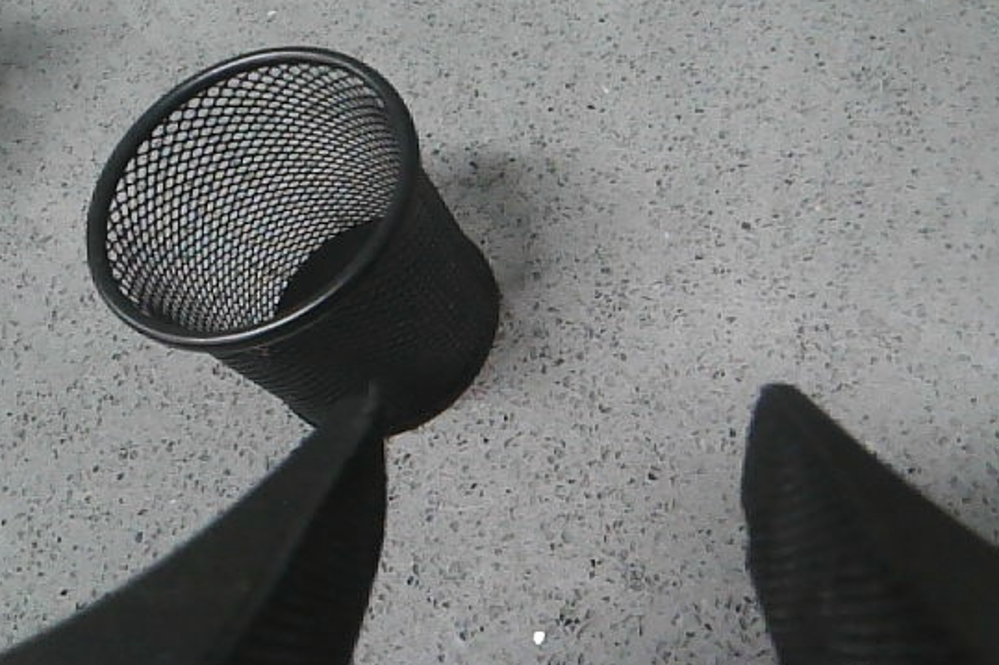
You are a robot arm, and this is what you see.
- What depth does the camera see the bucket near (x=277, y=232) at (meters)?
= 0.311
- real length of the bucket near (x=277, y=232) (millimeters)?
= 124
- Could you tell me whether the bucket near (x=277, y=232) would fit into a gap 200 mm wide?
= yes
